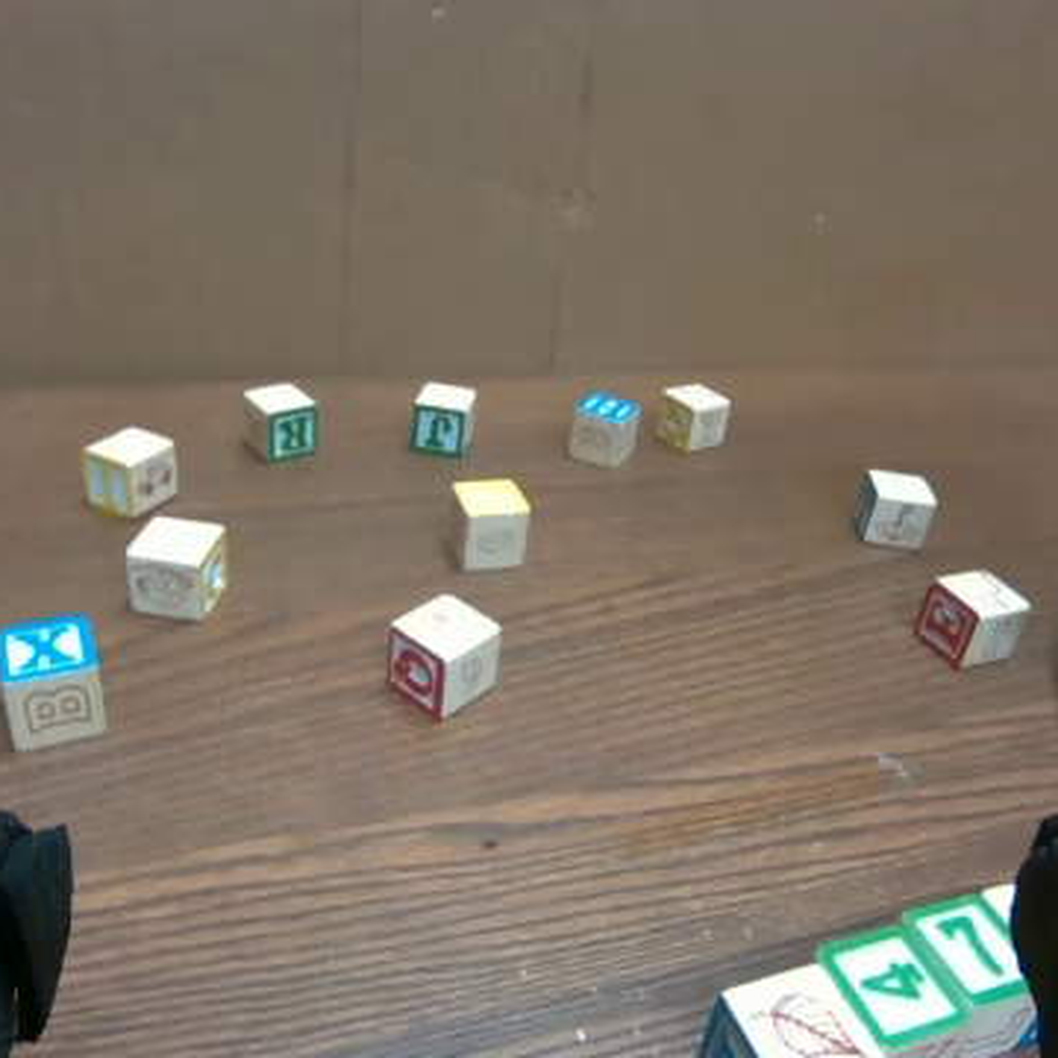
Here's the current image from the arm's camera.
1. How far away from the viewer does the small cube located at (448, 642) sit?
Around 35.0 centimetres.
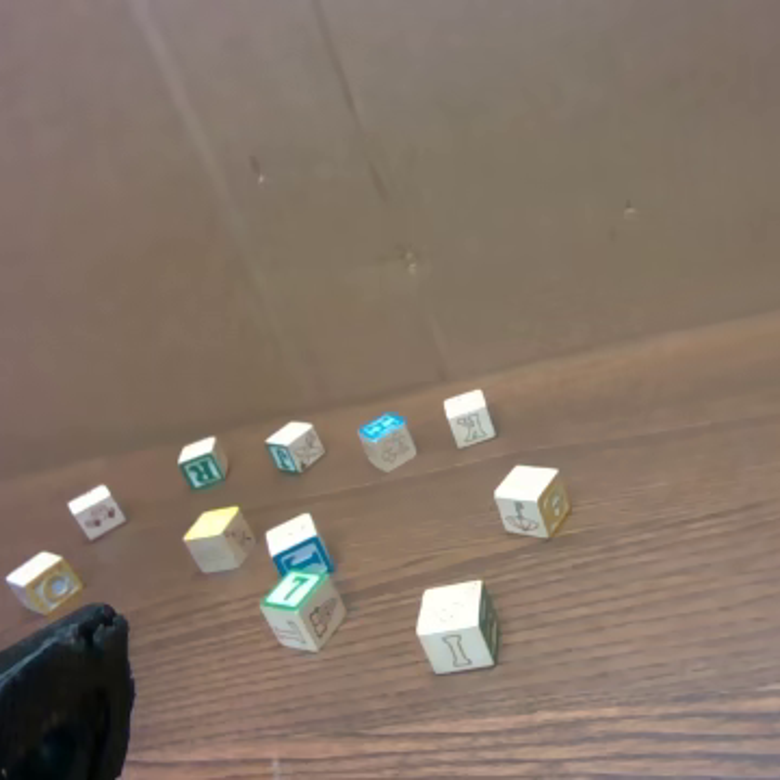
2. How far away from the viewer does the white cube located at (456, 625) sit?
Around 32.6 centimetres.
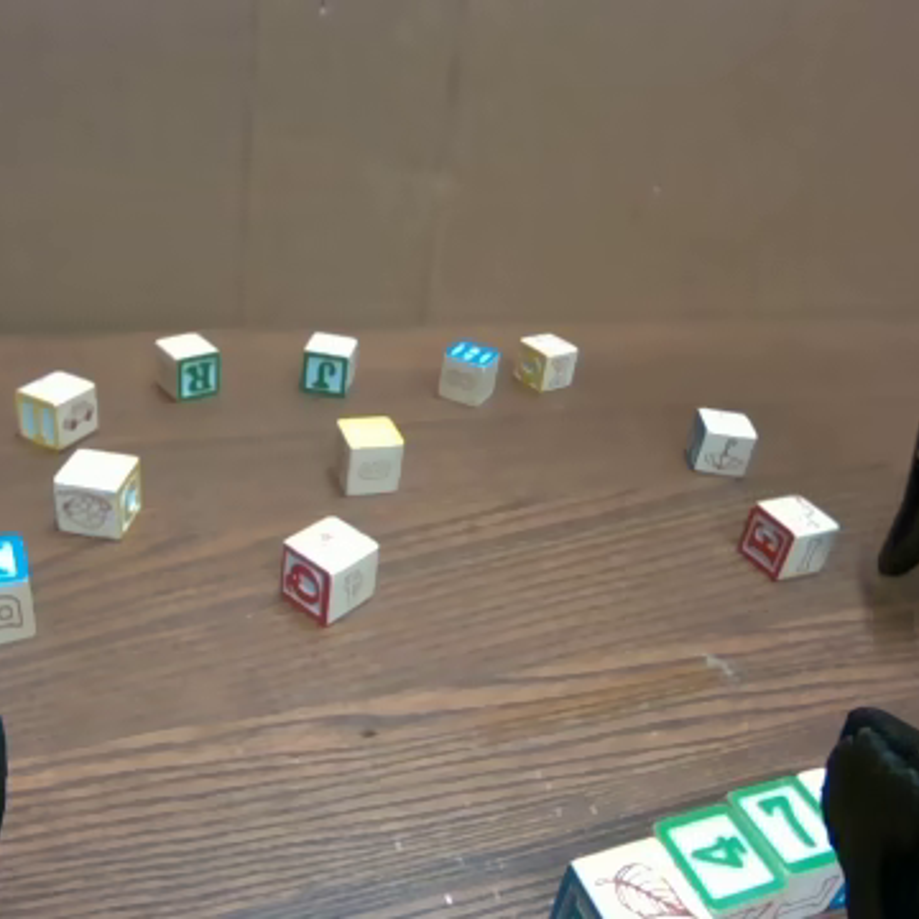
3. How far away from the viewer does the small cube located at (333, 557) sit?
Around 35.0 centimetres.
